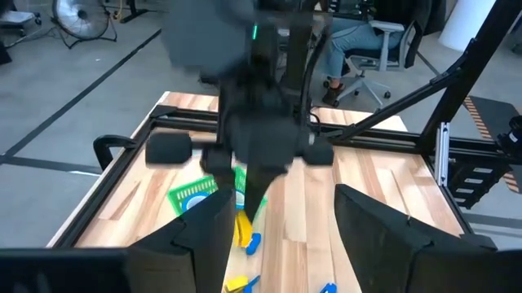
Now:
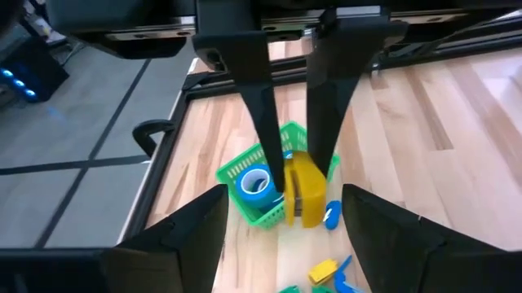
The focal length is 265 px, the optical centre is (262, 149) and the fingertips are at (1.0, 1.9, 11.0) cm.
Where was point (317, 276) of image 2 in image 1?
[231, 286]
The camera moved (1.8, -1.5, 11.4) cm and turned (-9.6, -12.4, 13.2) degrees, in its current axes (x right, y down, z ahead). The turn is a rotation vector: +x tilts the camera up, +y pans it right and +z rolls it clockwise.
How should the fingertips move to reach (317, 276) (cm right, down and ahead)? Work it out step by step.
In image 1: (231, 286)
Lens distortion: small
With the camera's turn undone = (231, 286) rotated by (9.6, 12.4, -13.2) degrees = (314, 232)
Disparity in y = 232 - 276 = -44 px
Pixels from centre = 232 - 149 = 83 px
Depth = (focal length · move down - pixels from centre · move ahead) / disparity = (265 · (-1.5) - 83 · 11.4) / (-44) = (-397.5 - 946.2) / (-44) = -1343.7 / (-44) = 30.5 cm
Right of the camera ≈ 6.4 cm
Down from the camera ≈ 14.8 cm
Offset = (right, down, depth) - fingertips = (6.4, 14.8, 30.5) - (1.0, 1.9, 11.0) = (5.4, 12.9, 19.5) cm
If I closed now, would that point be between the fingertips? no
